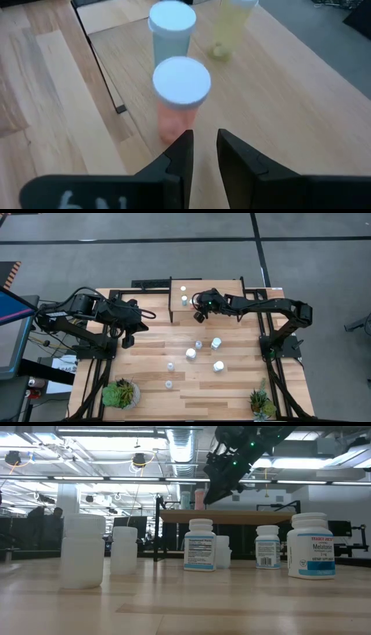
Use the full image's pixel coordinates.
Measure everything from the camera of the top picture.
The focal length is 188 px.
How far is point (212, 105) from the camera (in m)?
0.153
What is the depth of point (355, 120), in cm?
16.1
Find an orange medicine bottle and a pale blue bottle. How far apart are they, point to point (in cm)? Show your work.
Orange medicine bottle: pixel (178, 101), depth ≈ 8.1 cm
Pale blue bottle: pixel (171, 32), depth ≈ 10.3 cm
Difference across the image ≈ 3.9 cm
Depth difference = 10.3 − 8.1 = 2.2 cm
Total distance = √(difference across the image² + depth difference²) = √(3.9² + 2.2²) = 4.5 cm
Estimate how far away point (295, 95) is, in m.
0.167
